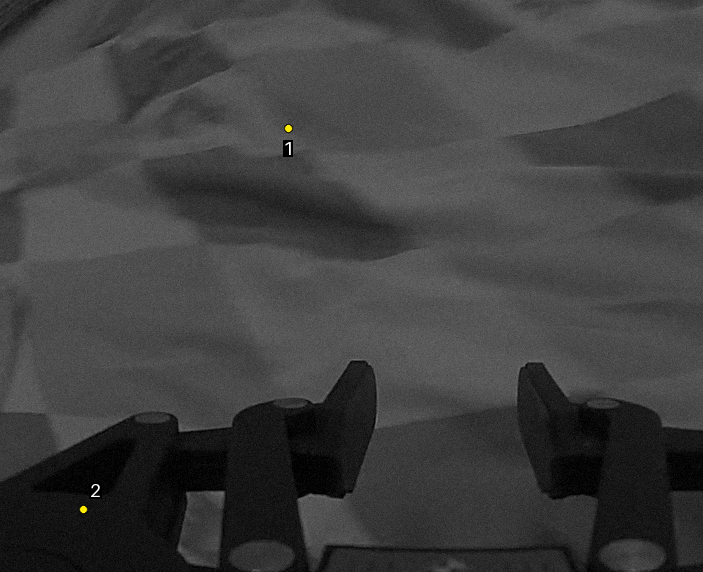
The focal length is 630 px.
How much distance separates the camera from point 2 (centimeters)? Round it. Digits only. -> 7
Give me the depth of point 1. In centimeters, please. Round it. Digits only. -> 47
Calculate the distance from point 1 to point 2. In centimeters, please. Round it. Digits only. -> 42
